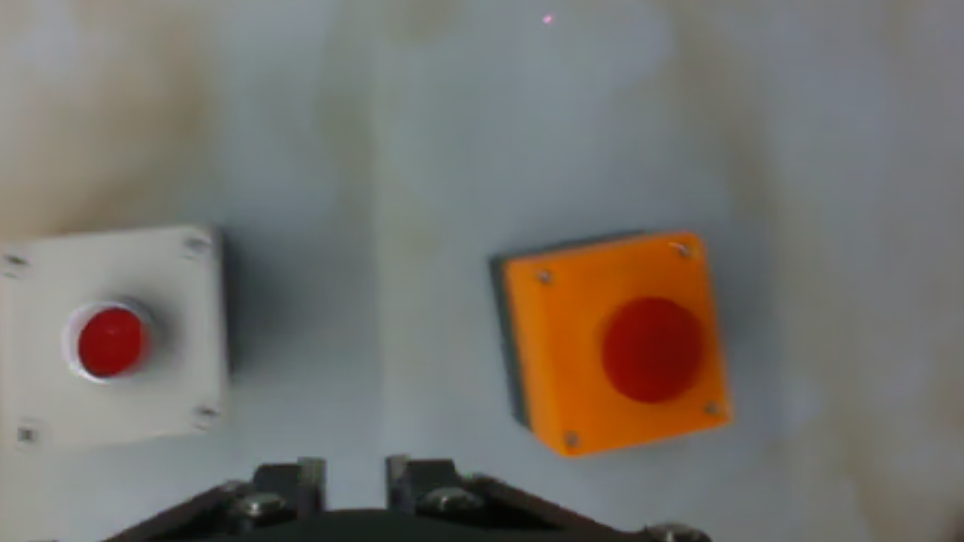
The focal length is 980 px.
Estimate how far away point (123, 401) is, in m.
0.339
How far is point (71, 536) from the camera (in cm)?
41.6
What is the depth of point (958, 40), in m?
0.477
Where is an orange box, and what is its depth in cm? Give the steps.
Position in the image: (608, 309)
Edge pixels: (595, 241), (628, 444)
Apparent size = √((628 - 595)² + (444 - 241)²) = 206 px
True size ≈ 8.1 cm
Distance = focal length × true size / apparent size = 980 × 8.1 / 206 = 38.5 cm
